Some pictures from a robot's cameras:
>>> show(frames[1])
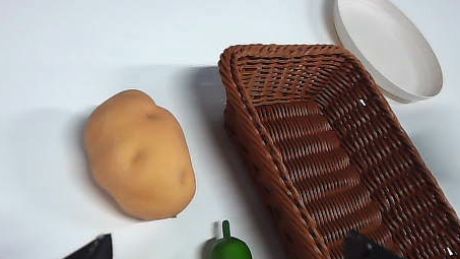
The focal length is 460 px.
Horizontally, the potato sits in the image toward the left.
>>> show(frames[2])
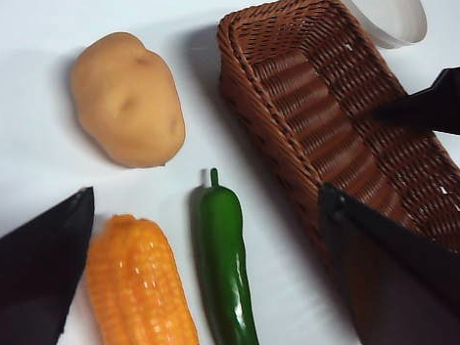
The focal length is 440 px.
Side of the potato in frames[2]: left.
